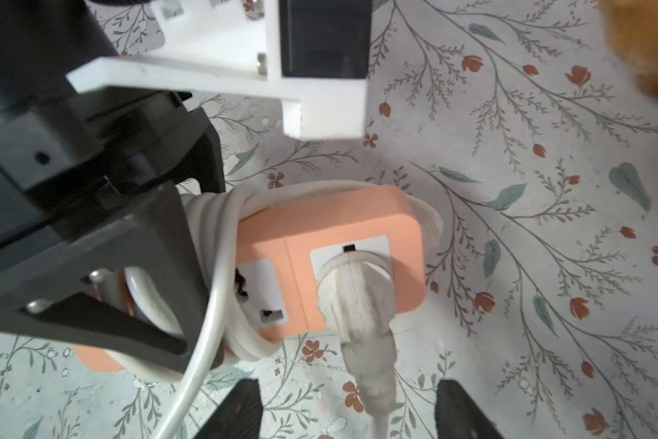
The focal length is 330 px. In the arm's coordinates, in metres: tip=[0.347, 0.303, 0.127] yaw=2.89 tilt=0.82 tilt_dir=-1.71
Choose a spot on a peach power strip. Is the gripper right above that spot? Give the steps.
Peach power strip: pixel (294, 235)
Where the gripper would land: (358, 388)
Error right in the picture ≈ -0.024 m
Error up in the picture ≈ 0.052 m
Picture right, in the arm's axes = (cos(yaw), sin(yaw)) = (cos(2.89), sin(2.89)) = (-0.969, 0.249)
Picture up, in the arm's axes = (-sin(yaw), cos(yaw)) = (-0.249, -0.969)
Move = error right * picture right + error up * picture up = -0.024 * (-0.969, 0.249) + 0.052 * (-0.249, -0.969) = (0.010, -0.056) m
Target = tip + move = (0.347, 0.303) + (0.010, -0.056) = (0.357, 0.247) m
Distance to move = sqrt(0.010^2 + (-0.056)^2) = 0.057 m
Lined up (within 0.02 m)? 0.057 >= 0.02, so no
